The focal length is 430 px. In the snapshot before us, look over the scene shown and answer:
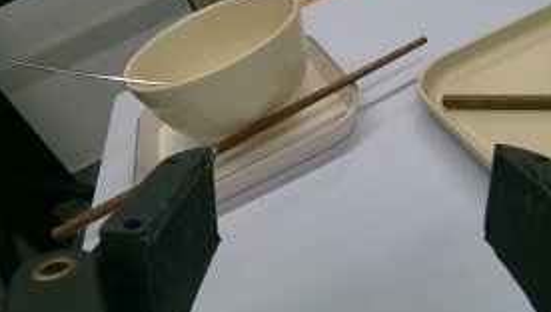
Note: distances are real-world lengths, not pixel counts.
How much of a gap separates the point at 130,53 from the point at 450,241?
4.647 ft

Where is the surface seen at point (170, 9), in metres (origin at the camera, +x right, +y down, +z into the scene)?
(-0.328, -0.464, 1.388)

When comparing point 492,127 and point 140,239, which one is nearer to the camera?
point 140,239

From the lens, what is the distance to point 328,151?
0.839 feet

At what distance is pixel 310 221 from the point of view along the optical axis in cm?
22.1

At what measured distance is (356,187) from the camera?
22.5 cm

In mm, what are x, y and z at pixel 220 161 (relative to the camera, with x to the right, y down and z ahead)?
(-35, 3, 288)

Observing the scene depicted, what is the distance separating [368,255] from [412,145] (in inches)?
2.84

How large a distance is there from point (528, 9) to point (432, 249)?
20.7cm

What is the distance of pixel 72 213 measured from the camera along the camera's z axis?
155.5 centimetres

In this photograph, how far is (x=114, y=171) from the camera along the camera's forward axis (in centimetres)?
34.4

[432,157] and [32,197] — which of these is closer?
[432,157]

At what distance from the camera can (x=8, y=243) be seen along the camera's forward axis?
124.6 cm

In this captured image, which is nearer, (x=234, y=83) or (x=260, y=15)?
(x=234, y=83)

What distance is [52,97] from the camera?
4.771ft

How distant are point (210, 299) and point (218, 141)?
4.06 inches

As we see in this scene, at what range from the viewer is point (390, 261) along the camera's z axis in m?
0.18
